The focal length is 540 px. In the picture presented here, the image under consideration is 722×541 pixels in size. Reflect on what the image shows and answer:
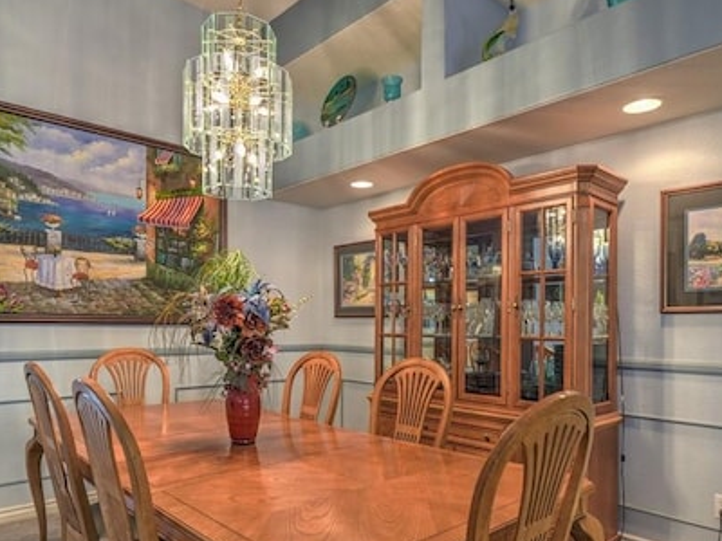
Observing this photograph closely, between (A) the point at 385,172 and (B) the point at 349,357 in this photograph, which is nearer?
(A) the point at 385,172

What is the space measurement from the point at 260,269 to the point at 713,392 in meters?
3.15

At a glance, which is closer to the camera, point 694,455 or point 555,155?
point 694,455

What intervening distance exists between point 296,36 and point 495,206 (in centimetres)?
216

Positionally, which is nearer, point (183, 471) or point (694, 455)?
point (183, 471)

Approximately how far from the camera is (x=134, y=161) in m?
3.74

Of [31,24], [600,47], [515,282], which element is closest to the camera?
[600,47]

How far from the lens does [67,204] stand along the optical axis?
3.42 meters

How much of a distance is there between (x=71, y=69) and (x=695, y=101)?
140 inches

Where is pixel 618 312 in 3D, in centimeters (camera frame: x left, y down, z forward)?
(-136, 23, 284)

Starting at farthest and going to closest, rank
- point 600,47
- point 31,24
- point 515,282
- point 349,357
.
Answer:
point 349,357, point 31,24, point 515,282, point 600,47

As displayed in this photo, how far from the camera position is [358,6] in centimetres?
359

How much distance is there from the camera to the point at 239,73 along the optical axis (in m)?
2.45

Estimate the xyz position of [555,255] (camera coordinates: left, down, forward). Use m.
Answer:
(-0.96, -0.07, 2.69)

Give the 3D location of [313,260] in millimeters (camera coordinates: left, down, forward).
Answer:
(421, -72, 4734)

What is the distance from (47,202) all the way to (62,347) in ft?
2.94

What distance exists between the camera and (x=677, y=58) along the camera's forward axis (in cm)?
213

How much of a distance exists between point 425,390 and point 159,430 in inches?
44.8

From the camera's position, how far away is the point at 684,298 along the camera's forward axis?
263cm

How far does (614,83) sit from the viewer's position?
232cm

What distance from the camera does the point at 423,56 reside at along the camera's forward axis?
3125 millimetres

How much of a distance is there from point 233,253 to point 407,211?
1.47m

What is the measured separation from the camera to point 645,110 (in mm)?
2586
